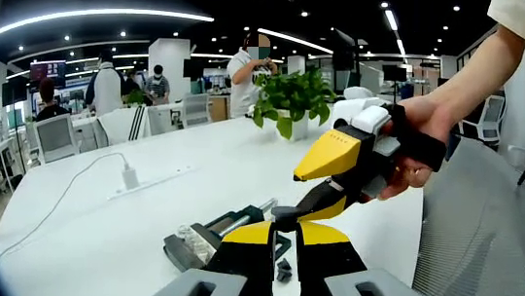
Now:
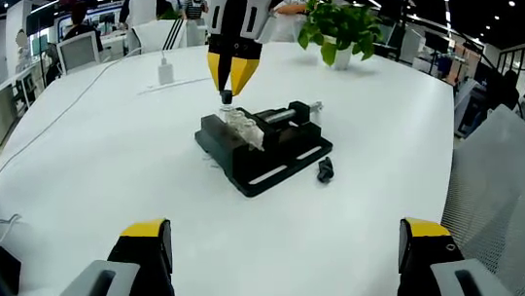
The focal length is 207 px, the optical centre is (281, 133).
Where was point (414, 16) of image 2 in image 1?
[368, 53]
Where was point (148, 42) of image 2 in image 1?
[114, 133]
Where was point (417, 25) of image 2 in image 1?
[373, 61]
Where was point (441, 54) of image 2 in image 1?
[402, 82]
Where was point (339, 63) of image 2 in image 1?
[297, 134]
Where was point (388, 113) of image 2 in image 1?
hidden
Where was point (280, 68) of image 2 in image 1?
[240, 153]
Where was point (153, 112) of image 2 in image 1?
[124, 222]
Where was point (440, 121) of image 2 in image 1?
hidden
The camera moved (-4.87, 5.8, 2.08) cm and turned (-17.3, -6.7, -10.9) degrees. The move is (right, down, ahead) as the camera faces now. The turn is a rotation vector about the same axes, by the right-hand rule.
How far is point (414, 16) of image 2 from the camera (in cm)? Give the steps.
In image 1: (368, 53)
Lens distortion: too large to triangulate
Estimated depth ≈ 430.3 cm
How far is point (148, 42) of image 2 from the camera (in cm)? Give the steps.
In image 1: (114, 133)
Lens distortion: too large to triangulate
Estimated depth ≈ 84.5 cm
